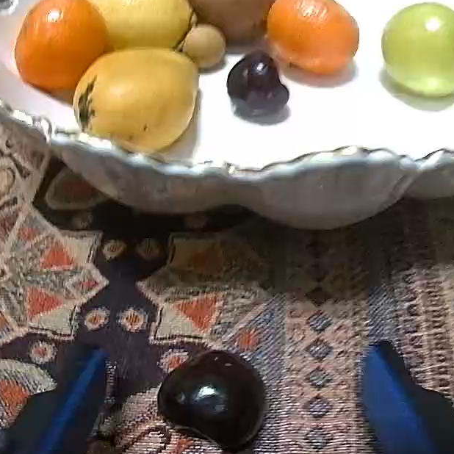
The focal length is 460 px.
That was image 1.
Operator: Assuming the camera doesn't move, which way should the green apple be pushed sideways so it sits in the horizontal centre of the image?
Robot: Left.
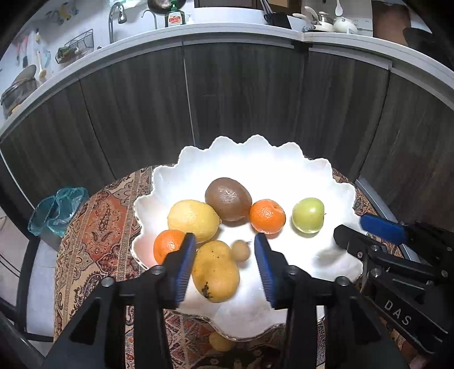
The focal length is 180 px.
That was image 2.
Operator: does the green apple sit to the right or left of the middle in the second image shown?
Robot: Right.
